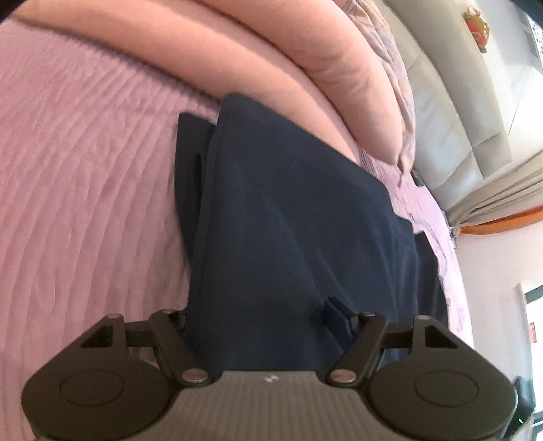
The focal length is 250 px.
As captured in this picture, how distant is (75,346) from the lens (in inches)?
2.41

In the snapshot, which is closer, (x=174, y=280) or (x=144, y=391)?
(x=144, y=391)

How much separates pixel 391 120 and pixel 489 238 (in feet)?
6.375

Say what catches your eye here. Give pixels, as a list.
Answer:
- garment [288,217]

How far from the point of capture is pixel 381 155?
1.224 ft

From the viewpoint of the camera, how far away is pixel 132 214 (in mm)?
141

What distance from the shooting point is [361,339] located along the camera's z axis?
0.263ft

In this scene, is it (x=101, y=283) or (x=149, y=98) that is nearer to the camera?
(x=101, y=283)

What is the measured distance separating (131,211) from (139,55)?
0.181 m

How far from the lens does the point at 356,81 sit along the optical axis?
0.920ft

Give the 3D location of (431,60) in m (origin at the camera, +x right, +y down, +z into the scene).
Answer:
(0.598, -0.704, 0.643)

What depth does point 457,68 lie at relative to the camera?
0.655 metres

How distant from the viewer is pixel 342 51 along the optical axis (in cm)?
24.7

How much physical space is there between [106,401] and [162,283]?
101 millimetres

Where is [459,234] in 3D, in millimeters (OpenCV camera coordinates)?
(1530, -82, 1717)

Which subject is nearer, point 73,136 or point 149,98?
point 73,136

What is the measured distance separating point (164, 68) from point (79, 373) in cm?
26.9

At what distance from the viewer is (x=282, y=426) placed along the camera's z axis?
44 mm
